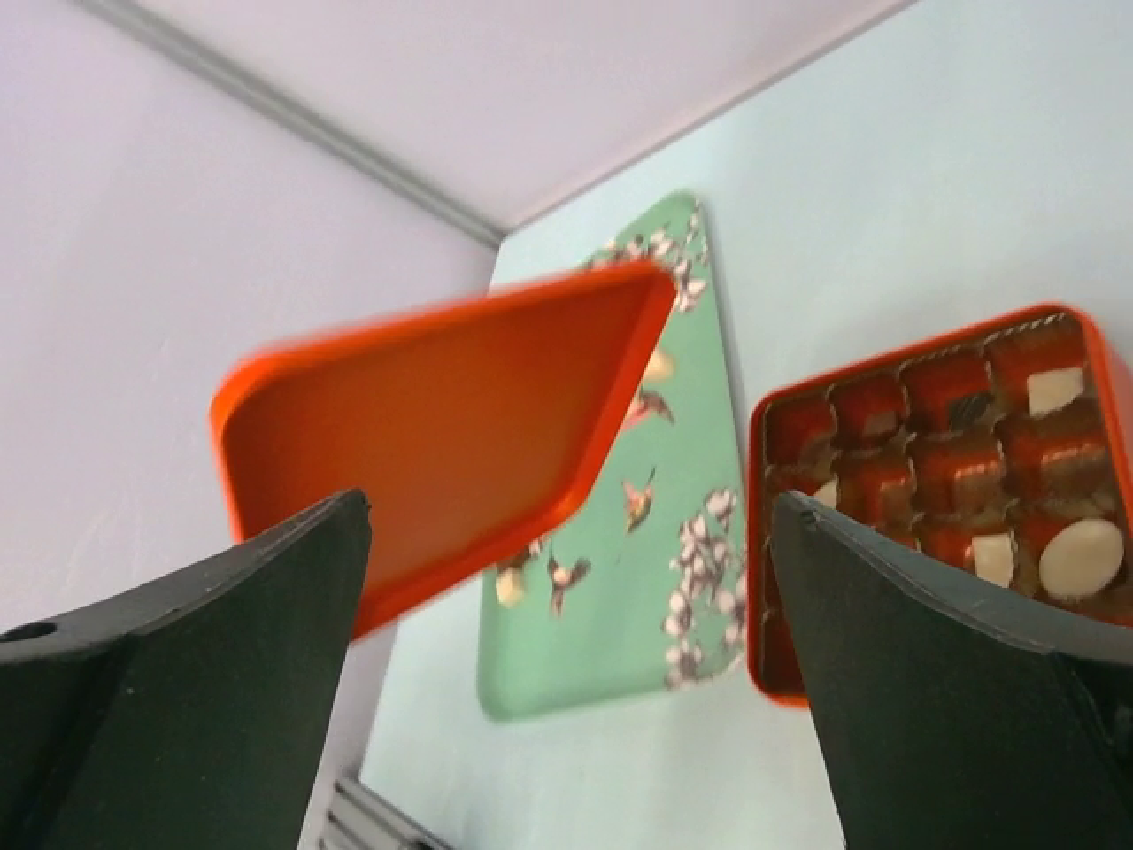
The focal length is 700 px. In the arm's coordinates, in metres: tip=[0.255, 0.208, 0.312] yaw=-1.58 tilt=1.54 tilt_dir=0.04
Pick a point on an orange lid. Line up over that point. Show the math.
Orange lid: at (473, 415)
Going straight down, the gripper lands at: (1083, 716)
Offset right in the image ≈ -0.087 m
Offset up in the image ≈ 0.085 m
Image right, in the arm's axes = (cos(yaw), sin(yaw)) = (cos(-1.58), sin(-1.58)) = (-0.009, -1.000)
Image up, in the arm's axes = (-sin(yaw), cos(yaw)) = (1.000, -0.009)
Move = offset right × image right + offset up × image up = -0.087 × (-0.009, -1.000) + 0.085 × (1.000, -0.009) = (0.086, 0.086) m
Goal = tip + move = (0.255, 0.208) + (0.086, 0.086) = (0.341, 0.294) m
Length of the move = √(0.086² + 0.086²) = 0.122 m
Lined up to begin with (within 0.02 m)? 0.122 ≥ 0.02, so no
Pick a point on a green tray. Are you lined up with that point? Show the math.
Green tray: at (624, 602)
Going straight down, the gripper lands at: (1083, 716)
Offset right in the image ≈ -0.269 m
Offset up in the image ≈ 0.130 m
Image right, in the arm's axes = (cos(yaw), sin(yaw)) = (cos(-1.58), sin(-1.58)) = (-0.009, -1.000)
Image up, in the arm's axes = (-sin(yaw), cos(yaw)) = (1.000, -0.009)
Move = offset right × image right + offset up × image up = -0.269 × (-0.009, -1.000) + 0.130 × (1.000, -0.009) = (0.132, 0.268) m
Goal = tip + move = (0.255, 0.208) + (0.132, 0.268) = (0.387, 0.476) m
Length of the move = √(0.132² + 0.268²) = 0.299 m
Lined up (within 0.02 m)? 0.299 ≥ 0.02, so no
